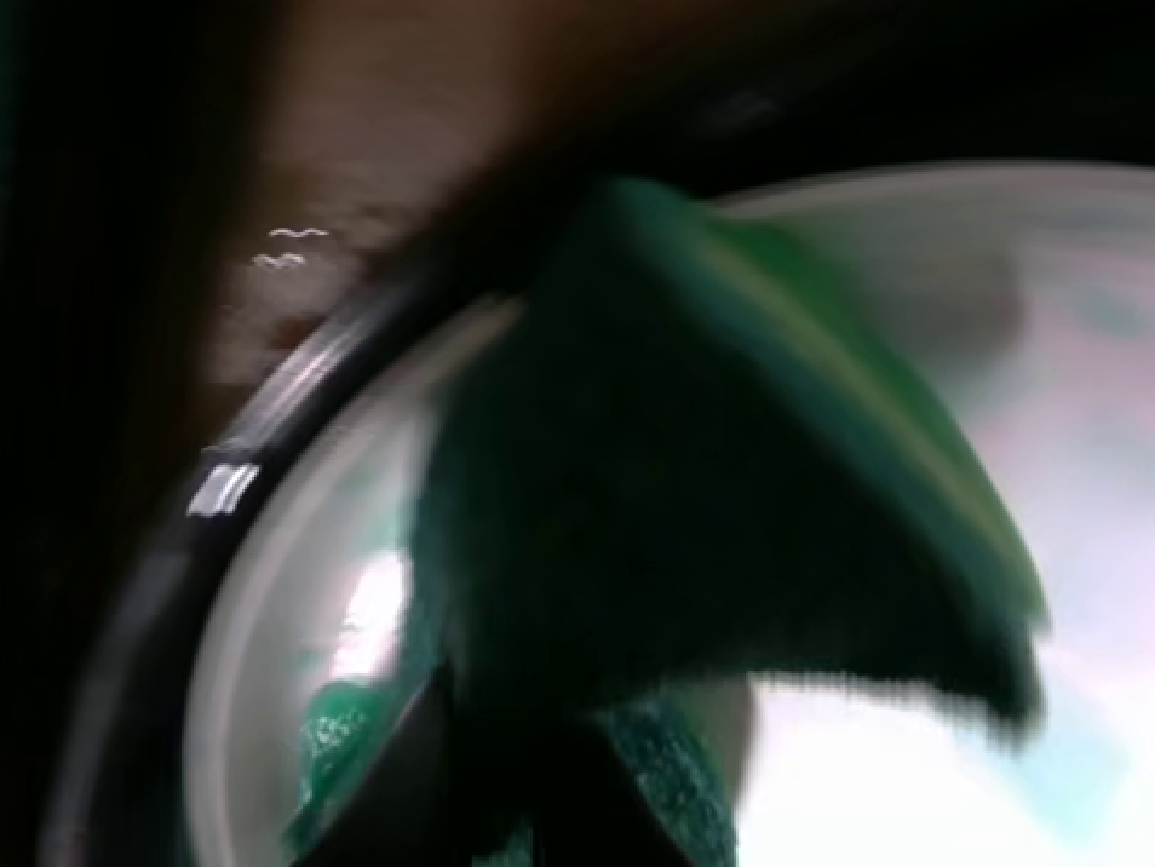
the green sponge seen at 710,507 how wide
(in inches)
2.9
